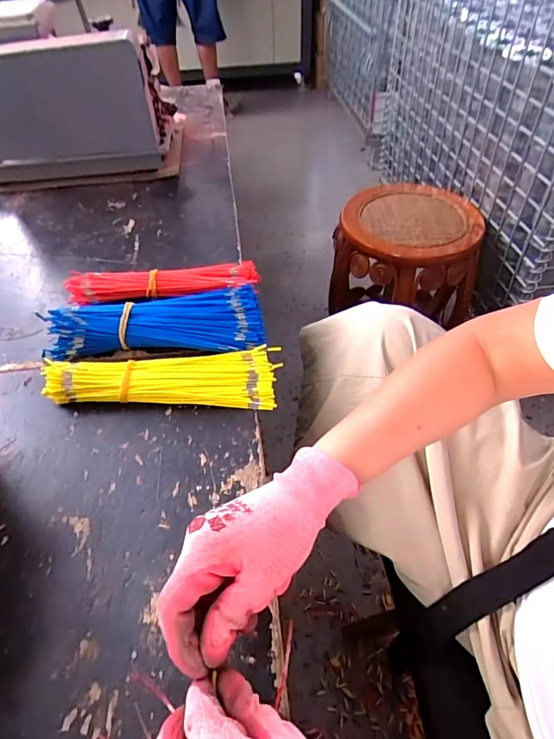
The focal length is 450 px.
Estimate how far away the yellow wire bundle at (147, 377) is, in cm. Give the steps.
Endpoints: (41, 371), (275, 379)
Physical span ≈ 25.3 cm
Span in pixels = √((275 - 41)² + (379 - 371)²) = 234 px
Depth = focal length × physical span / span in pixels = 450 × 25.3 / 234 = 48.7 cm
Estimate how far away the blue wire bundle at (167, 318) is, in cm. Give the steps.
Endpoints: (42, 351), (263, 324)
Physical span ≈ 26.4 cm
Span in pixels = √((263 - 42)² + (351 - 324)²) = 223 px
Depth = focal length × physical span / span in pixels = 450 × 26.4 / 223 = 53.3 cm
